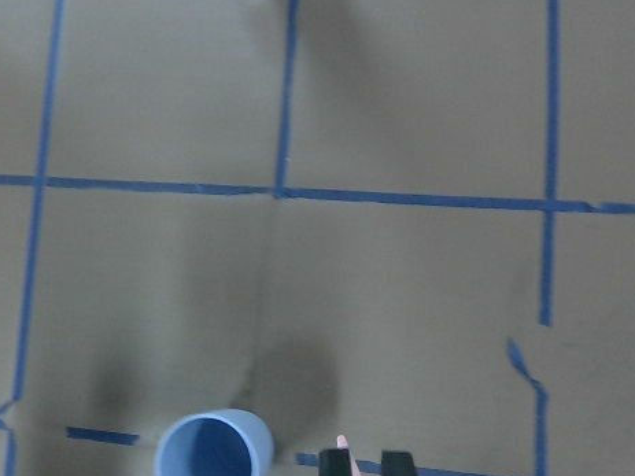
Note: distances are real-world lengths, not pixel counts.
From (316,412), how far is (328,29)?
1.166 feet

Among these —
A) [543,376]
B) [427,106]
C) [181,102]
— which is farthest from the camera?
[181,102]

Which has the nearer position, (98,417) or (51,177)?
(98,417)

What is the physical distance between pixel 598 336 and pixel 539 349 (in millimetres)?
49

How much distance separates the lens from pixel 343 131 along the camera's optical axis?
0.590m

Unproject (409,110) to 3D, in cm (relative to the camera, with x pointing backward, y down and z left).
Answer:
(-58.2, -11.6, -8.4)

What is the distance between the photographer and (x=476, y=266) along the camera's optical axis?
55.4 cm

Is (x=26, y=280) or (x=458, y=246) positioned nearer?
(x=458, y=246)

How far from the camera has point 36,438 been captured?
1.980ft

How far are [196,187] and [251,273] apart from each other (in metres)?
0.100

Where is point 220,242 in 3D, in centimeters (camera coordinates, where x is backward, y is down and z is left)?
(-59.7, 0.4, 9.1)

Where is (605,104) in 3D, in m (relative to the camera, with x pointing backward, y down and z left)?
(-0.553, -0.116, -0.251)

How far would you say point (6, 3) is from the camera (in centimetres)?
66.8

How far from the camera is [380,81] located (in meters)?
0.590

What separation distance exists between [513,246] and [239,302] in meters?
0.251

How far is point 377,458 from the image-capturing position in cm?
54.7

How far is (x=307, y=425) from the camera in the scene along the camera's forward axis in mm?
561

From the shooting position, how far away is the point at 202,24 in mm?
628

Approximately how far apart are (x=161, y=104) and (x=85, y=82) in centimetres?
8.5

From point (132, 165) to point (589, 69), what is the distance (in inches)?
16.97

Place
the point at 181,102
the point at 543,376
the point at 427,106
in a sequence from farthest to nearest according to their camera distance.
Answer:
the point at 181,102, the point at 427,106, the point at 543,376

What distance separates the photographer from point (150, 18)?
2.093 ft

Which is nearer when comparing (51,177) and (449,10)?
(449,10)
